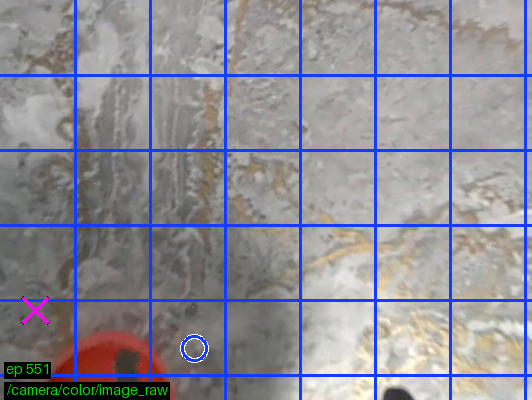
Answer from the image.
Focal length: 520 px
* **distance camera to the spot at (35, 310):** 11 centimeters
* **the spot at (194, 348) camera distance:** 12 centimeters
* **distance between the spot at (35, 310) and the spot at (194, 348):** 3 centimeters
